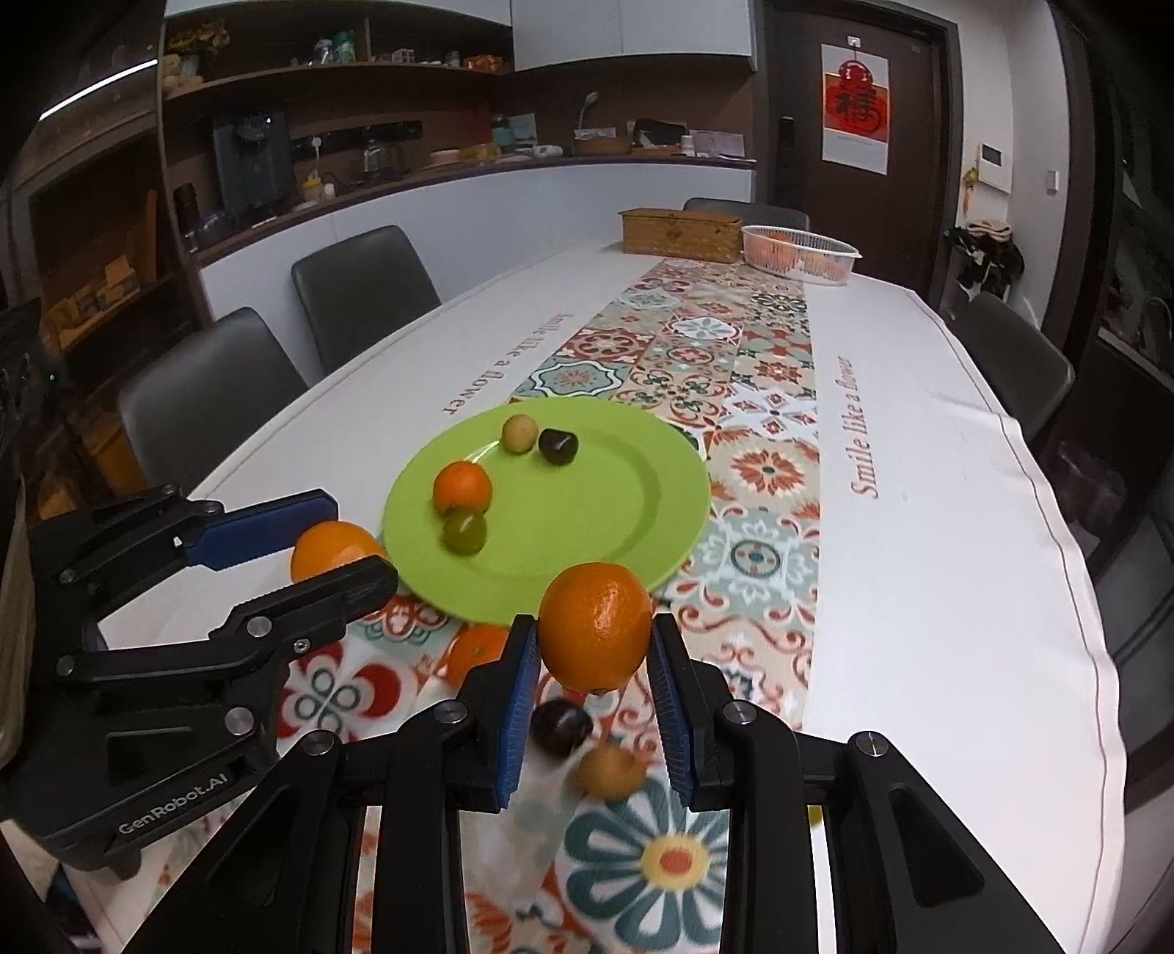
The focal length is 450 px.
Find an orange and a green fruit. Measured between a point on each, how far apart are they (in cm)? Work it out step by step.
Orange: at (596, 610), depth: about 10.8 cm
Green fruit: at (462, 538), depth: about 26.5 cm
Offset in the image plane: about 8.0 cm
Depth offset = 26.5 - 10.8 = 15.7 cm
Distance = sqrt(offset in the image plane^2 + depth offset^2) = sqrt(8.0^2 + 15.7^2) = 17.6 cm
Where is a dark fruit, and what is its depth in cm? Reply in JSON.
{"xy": [560, 726], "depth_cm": 18.0}
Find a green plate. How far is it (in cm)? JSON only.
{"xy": [629, 501], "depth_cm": 30.1}
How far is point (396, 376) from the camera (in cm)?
49.2
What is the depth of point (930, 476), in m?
0.316
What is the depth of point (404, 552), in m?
0.260
